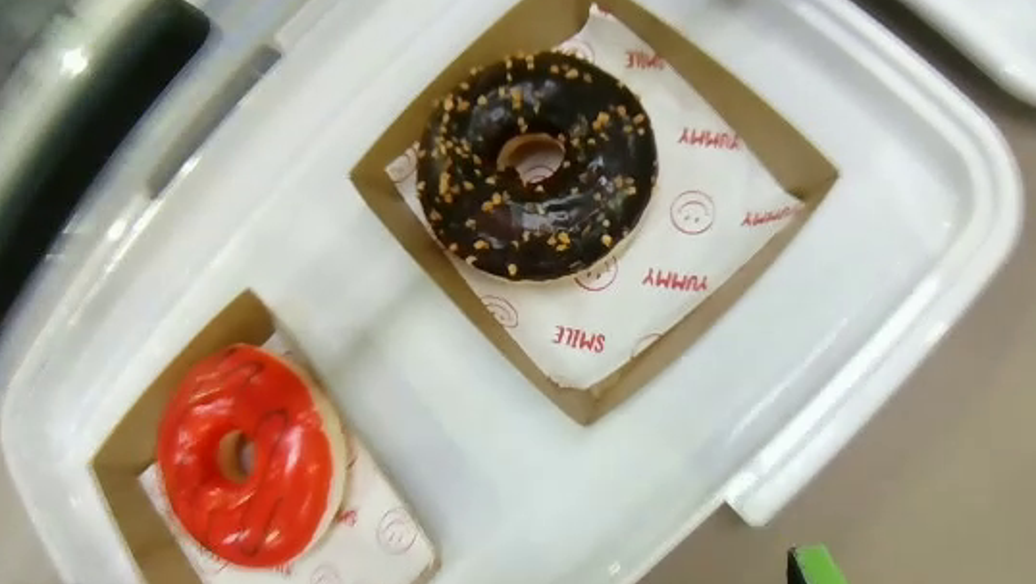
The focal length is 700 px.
Determine the distance from the brown cardboard box @ [551, 14] to the chocolate donut @ [520, 230]. Use centimetres. Roughly is fine. Write numbers in words. Answer: ten centimetres
Give me the range from the camera to the red donut @ [251, 453]. Use centimetres. Roughly is fine. Write numbers in words. Answer: twenty-seven centimetres
Let's figure out how wide the chocolate donut @ [520, 230] is. Use centimetres. Roughly is fine. Write numbers in words. Answer: nine centimetres
